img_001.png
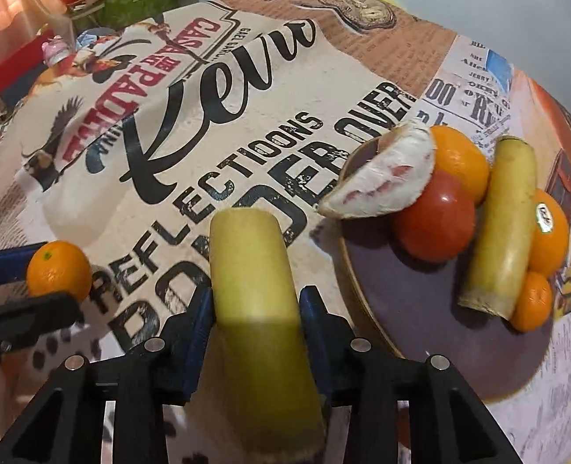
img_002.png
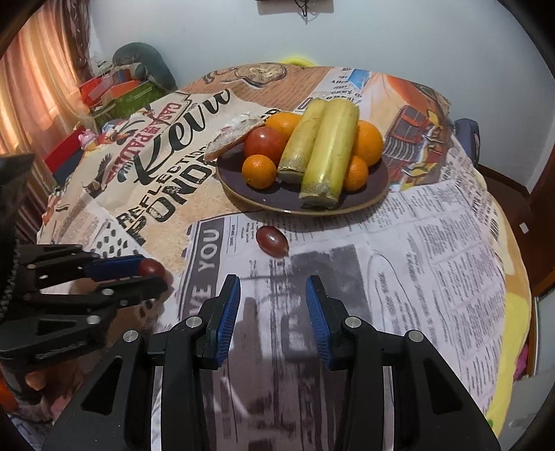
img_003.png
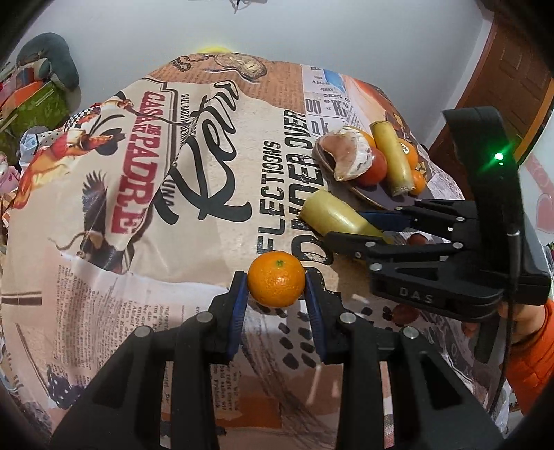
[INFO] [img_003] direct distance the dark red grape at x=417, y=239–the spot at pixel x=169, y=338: 243 millimeters
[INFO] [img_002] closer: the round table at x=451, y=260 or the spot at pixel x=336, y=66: the round table at x=451, y=260
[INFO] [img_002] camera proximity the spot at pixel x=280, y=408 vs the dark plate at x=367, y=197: the spot at pixel x=280, y=408
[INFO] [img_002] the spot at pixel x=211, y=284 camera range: 158 millimeters
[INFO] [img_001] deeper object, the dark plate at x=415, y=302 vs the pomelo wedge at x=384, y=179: the dark plate
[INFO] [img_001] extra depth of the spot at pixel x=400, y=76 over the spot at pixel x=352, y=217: 148 millimeters
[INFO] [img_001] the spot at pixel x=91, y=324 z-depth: 111 millimeters
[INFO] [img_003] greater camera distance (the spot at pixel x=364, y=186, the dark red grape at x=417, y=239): the spot at pixel x=364, y=186
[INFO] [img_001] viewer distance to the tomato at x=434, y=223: 115 millimeters
